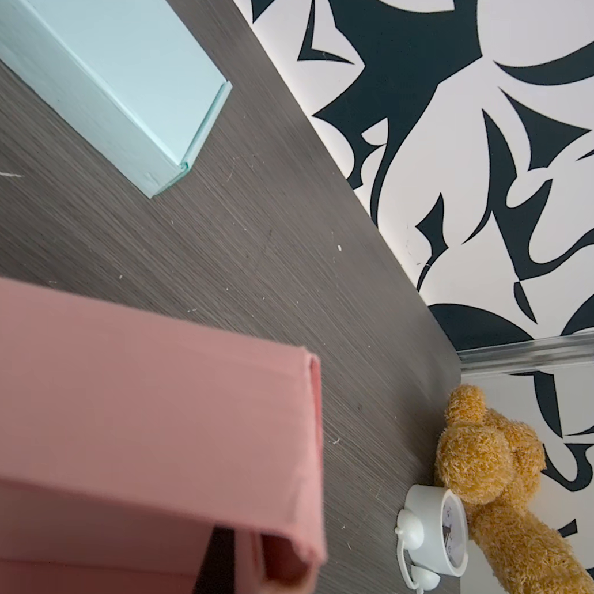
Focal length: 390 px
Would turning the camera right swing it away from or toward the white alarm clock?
Toward.

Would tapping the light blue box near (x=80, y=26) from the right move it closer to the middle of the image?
No.

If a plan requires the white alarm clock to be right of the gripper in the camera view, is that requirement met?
Yes.

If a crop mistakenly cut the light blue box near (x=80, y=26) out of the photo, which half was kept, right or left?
Right.

